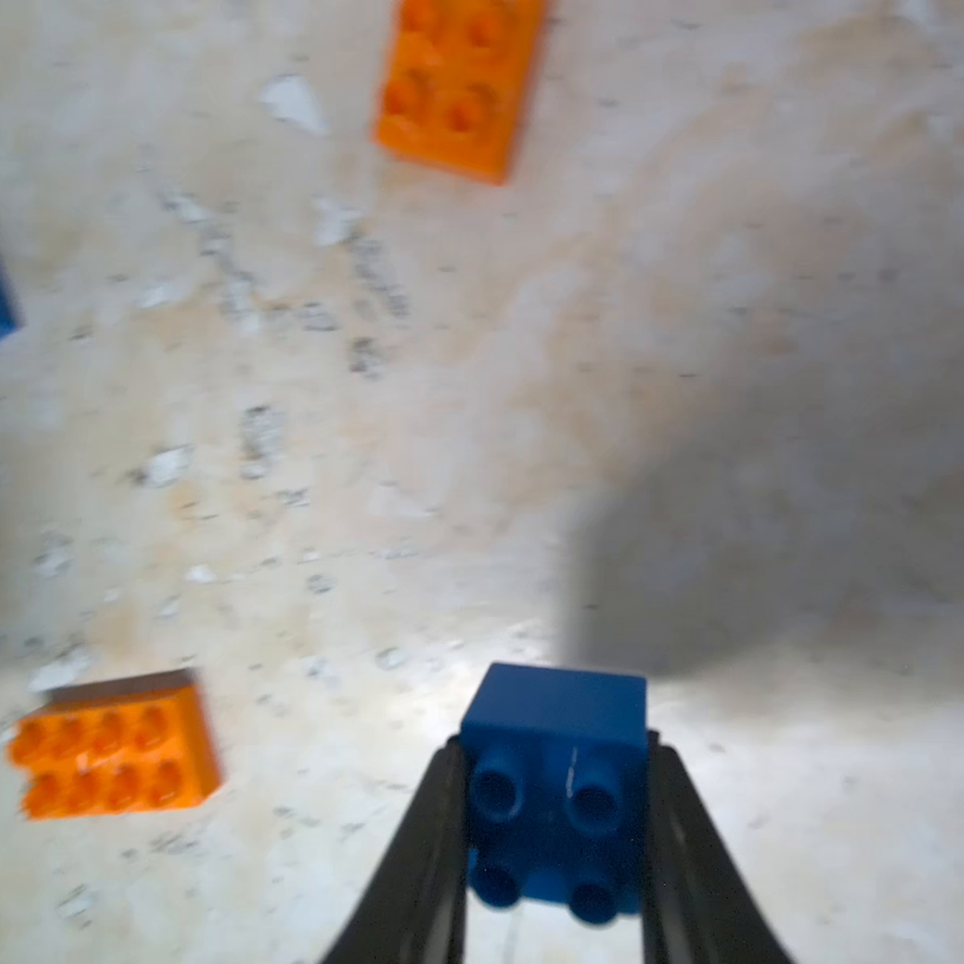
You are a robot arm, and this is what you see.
In comparison with the square blue brick at column 555, row 737, is the orange oblong lego brick at column 111, row 751 positioned left or right in the photo?

left

Is the square blue brick at column 555, row 737 less than 44 millimetres wide from edge to edge? Reply YES or NO.

YES

The orange oblong lego brick at column 111, row 751 is staying where it is; to get the square blue brick at column 555, row 737 there, must it go farther from the camera or closer to it?

farther

